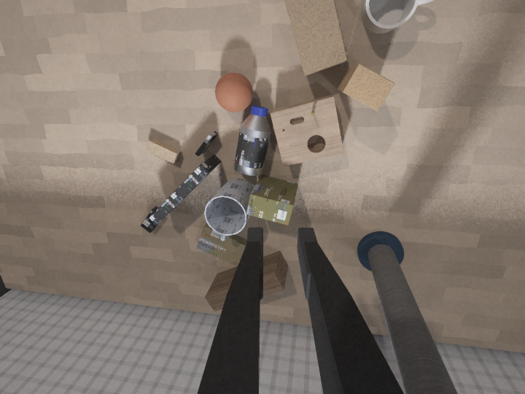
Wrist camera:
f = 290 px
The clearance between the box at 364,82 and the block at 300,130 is 12 millimeters.
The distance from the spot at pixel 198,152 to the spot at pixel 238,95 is 143 millimeters.
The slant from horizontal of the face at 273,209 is 0°.
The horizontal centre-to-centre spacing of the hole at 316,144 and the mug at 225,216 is 203 millimeters.
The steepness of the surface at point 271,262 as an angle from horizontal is 90°.
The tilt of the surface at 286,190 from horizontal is 90°.
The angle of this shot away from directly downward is 24°.
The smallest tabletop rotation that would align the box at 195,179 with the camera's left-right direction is 44°.
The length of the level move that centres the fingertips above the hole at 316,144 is 26 millimeters.
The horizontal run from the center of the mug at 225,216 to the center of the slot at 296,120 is 207 millimeters.
